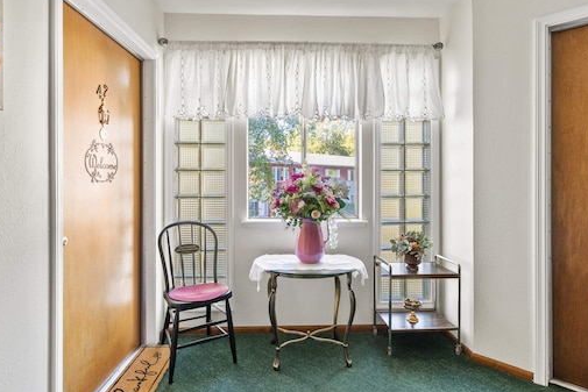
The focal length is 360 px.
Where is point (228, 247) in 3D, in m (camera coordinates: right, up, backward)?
(-0.52, -0.41, -2.85)

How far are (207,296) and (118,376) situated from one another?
728 millimetres

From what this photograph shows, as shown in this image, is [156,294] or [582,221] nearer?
[582,221]

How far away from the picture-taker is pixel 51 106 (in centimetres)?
146

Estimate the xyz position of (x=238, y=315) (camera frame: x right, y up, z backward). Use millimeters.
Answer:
(-453, -963, -2884)

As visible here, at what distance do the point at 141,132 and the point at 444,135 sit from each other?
233cm

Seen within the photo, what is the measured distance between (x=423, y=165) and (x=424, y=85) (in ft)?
2.11

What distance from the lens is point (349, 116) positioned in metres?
2.78

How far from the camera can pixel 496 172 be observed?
2.37 m

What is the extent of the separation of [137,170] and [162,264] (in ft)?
2.28

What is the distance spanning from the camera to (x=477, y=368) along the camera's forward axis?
7.96 feet

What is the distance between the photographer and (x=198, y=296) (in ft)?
7.55

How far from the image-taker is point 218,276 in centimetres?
289

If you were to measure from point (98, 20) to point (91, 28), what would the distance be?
0.06 metres

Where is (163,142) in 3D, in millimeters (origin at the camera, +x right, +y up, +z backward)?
(-1033, 425, -2777)

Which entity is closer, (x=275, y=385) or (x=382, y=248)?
(x=275, y=385)

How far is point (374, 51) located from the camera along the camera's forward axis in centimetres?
280

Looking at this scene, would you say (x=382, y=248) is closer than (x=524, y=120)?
No

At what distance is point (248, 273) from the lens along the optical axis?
289 cm

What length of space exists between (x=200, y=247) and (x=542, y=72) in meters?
2.62

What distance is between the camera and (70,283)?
1759 millimetres
